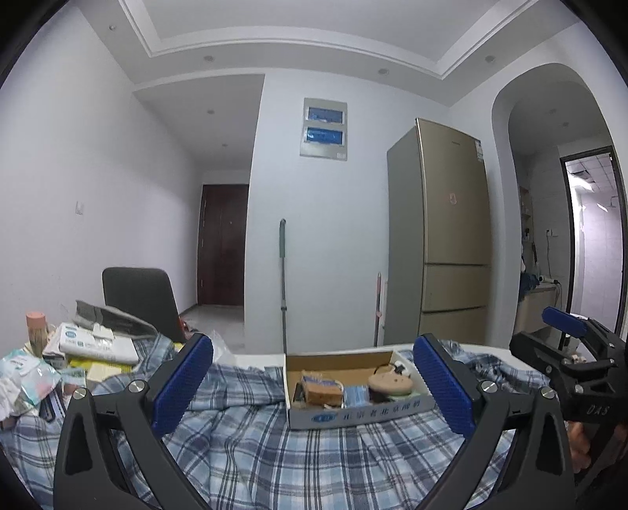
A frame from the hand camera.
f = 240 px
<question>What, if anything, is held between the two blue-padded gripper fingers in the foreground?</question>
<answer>Nothing, it's empty.</answer>
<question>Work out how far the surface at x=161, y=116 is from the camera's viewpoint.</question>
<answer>1.88 m.</answer>
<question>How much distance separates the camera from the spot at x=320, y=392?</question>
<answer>0.30 m.</answer>
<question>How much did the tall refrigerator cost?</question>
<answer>Can't tell from the photo.</answer>
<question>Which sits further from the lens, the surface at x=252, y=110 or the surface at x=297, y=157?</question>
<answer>The surface at x=252, y=110.</answer>
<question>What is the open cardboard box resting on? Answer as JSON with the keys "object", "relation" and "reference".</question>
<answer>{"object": "open cardboard box", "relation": "on", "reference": "plaid cloth"}</answer>
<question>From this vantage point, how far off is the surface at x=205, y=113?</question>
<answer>2.03 m.</answer>
